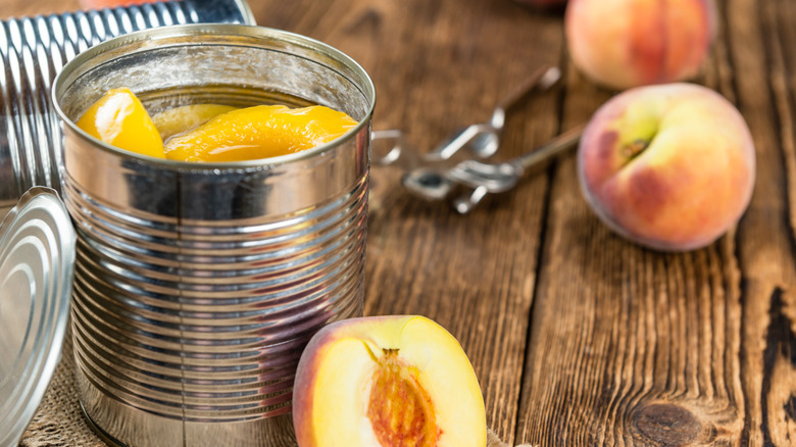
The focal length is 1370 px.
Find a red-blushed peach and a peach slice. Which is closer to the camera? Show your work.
Red-blushed peach: pixel (667, 165), depth ≈ 53.3 cm
Peach slice: pixel (259, 134), depth ≈ 42.6 cm
Comparison: 42.6 < 53.3
Closer to the camera: peach slice
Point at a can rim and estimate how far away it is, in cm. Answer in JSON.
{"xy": [216, 33], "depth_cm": 43.4}
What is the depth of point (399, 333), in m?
0.41
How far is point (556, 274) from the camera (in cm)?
53.5
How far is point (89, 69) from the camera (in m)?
0.42
